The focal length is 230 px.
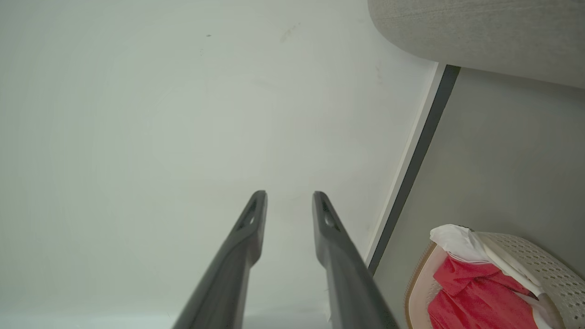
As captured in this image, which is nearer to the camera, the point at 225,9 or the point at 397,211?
the point at 225,9

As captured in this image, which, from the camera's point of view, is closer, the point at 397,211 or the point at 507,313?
the point at 507,313

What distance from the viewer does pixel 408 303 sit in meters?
0.488

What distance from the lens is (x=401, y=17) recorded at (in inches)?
10.92

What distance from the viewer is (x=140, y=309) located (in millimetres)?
847

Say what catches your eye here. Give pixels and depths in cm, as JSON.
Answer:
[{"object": "clothing", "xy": [474, 294], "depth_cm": 37.1}]

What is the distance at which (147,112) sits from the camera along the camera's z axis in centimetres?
51.6

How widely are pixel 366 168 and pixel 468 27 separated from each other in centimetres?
47.8

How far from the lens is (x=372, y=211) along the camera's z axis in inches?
28.75

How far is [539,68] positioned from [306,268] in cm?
81.2

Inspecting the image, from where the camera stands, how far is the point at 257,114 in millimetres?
546

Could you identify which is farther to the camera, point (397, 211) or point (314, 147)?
point (397, 211)

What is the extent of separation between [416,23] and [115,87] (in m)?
0.573

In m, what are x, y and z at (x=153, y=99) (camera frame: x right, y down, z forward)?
(-0.310, -0.146, 0.504)

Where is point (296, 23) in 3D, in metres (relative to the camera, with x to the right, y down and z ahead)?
(0.009, -0.292, 0.467)

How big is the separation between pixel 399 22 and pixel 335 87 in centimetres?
25.1

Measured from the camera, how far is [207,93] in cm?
51.2

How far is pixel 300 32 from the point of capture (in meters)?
0.475
